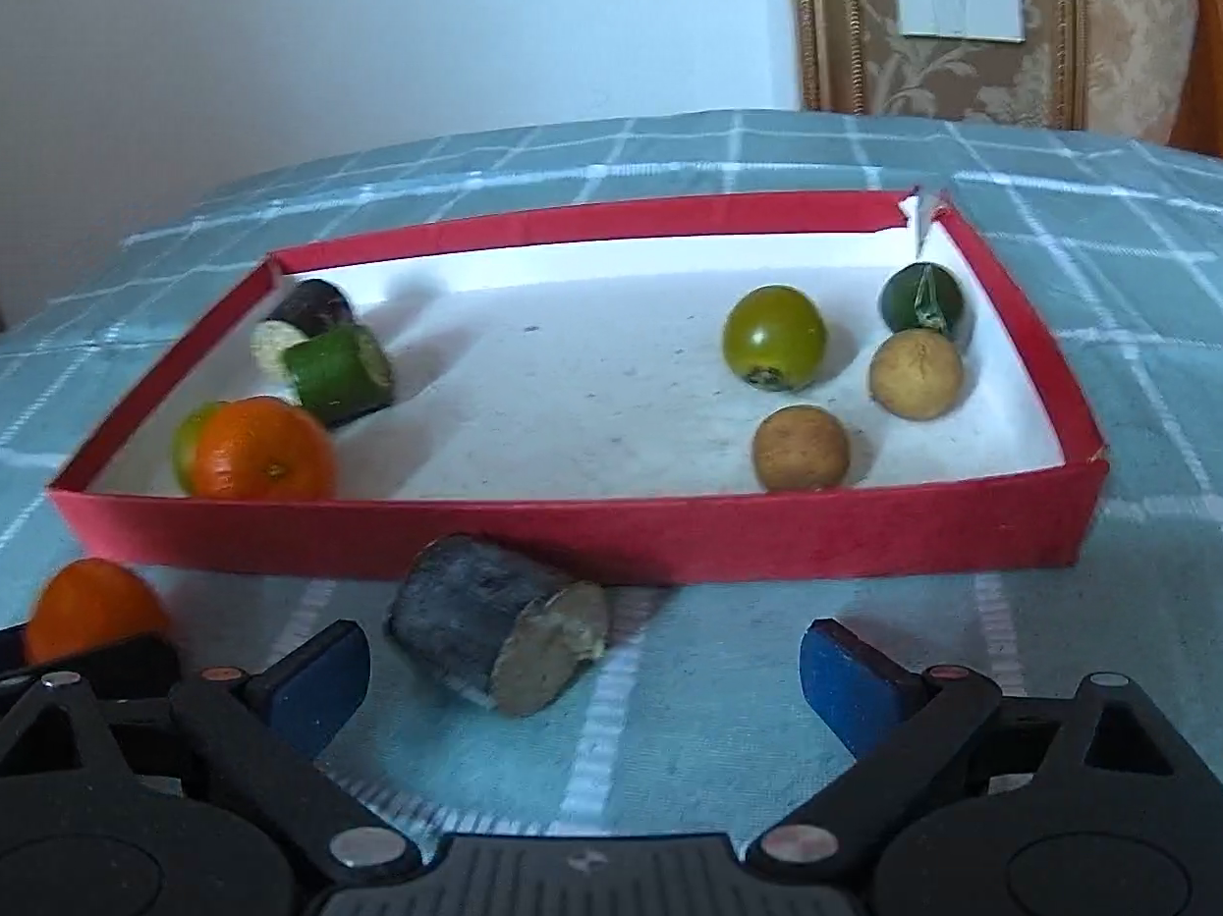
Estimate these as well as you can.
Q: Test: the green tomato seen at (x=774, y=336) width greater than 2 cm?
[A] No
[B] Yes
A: [B] Yes
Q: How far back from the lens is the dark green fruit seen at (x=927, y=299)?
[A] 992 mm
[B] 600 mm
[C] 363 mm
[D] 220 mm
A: [D] 220 mm
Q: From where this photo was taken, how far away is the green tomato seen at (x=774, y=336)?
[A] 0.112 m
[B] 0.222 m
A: [B] 0.222 m
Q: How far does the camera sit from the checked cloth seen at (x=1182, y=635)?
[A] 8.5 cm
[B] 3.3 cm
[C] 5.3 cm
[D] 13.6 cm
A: [D] 13.6 cm
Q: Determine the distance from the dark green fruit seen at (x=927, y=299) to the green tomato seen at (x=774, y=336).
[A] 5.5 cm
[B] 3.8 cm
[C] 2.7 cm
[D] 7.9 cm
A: [A] 5.5 cm
